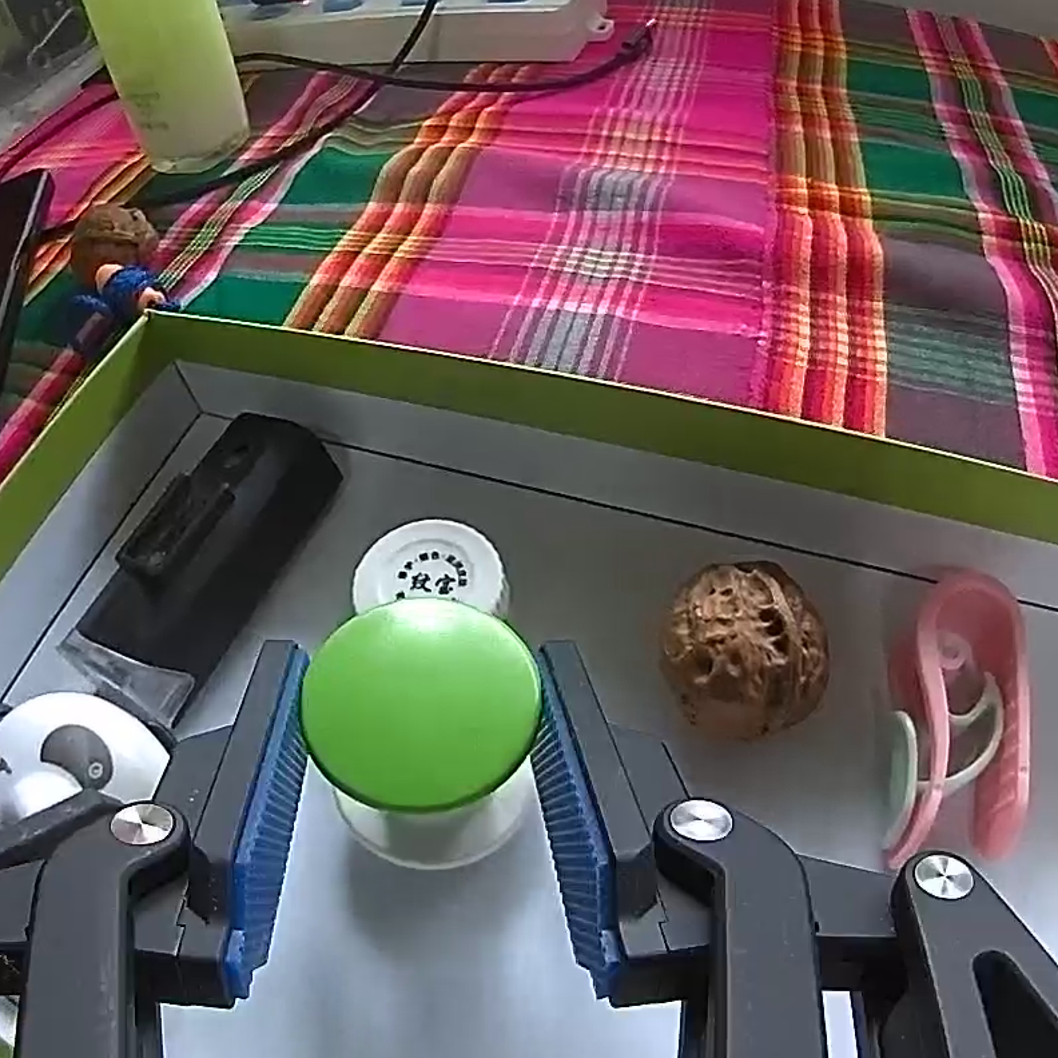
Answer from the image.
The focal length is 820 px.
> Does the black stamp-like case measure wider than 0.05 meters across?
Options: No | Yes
No
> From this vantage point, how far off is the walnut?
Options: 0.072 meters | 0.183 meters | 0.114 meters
0.114 meters
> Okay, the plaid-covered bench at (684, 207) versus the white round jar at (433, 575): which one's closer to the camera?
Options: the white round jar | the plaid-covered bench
the white round jar
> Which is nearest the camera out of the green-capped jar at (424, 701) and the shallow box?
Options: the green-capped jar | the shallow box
the green-capped jar
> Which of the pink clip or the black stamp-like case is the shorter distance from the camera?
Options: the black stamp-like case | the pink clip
the pink clip
